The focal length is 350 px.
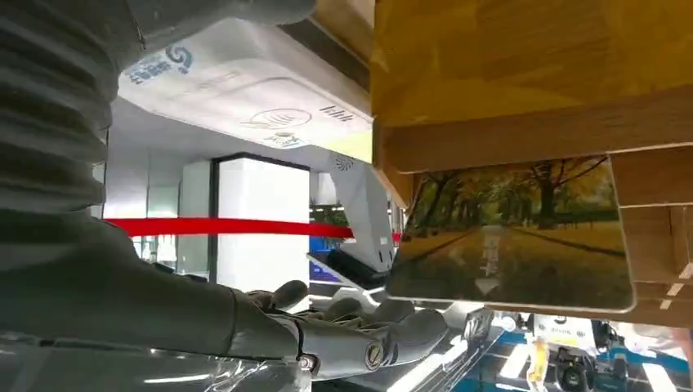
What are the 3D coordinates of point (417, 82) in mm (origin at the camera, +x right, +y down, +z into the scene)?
(24, -40, 122)

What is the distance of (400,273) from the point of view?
10.5 cm

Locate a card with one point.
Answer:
(516, 237)

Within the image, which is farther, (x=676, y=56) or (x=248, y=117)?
(x=248, y=117)

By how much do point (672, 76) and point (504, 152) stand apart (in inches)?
1.88

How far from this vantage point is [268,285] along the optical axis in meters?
3.74

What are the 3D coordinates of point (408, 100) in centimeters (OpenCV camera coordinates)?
(2.1, -3.4, 12.2)

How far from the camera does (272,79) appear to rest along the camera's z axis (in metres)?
0.14

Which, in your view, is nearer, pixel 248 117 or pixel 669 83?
pixel 669 83

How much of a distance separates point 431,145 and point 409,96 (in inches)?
0.76

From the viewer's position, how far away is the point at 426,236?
0.352 ft

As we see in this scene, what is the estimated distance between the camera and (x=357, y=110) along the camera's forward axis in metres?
0.17

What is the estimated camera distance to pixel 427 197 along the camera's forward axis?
0.379ft

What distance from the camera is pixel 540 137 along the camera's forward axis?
0.10 metres

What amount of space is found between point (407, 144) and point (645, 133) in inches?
2.63

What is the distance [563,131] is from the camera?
0.10 metres
